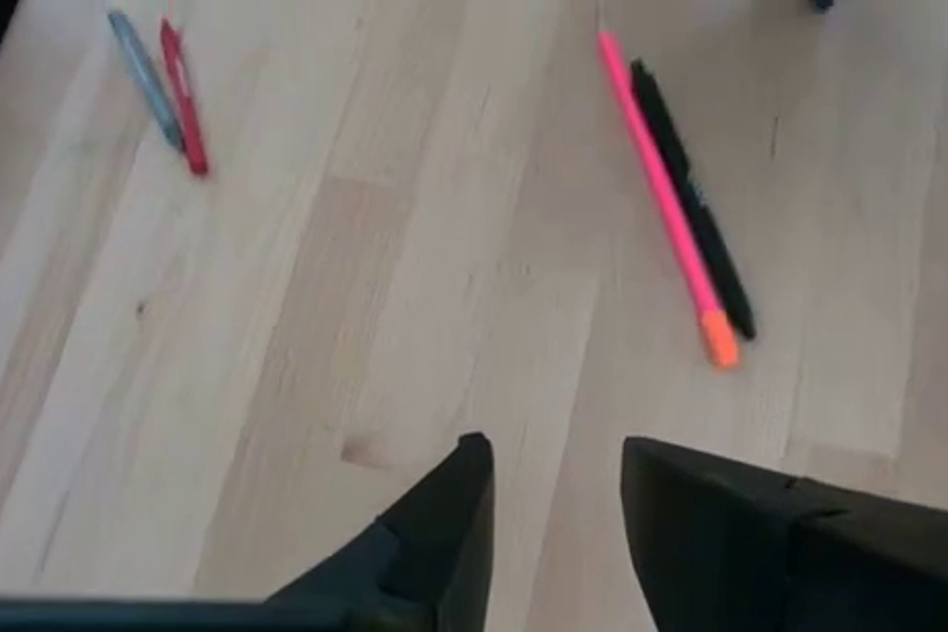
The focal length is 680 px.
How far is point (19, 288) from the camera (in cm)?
31.7
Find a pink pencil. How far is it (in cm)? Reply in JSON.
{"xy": [717, 333], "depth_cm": 29.7}
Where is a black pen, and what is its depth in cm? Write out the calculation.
Pixel: (653, 109)
Endpoints: (634, 60), (750, 337)
Apparent size = sqrt((750 - 634)^2 + (337 - 60)^2) = 300 px
Real size: about 14.6 cm
Distance = focal length * real size / apparent size = 680 * 14.6 / 300 = 33.1 cm
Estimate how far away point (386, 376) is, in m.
0.30
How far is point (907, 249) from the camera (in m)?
0.31
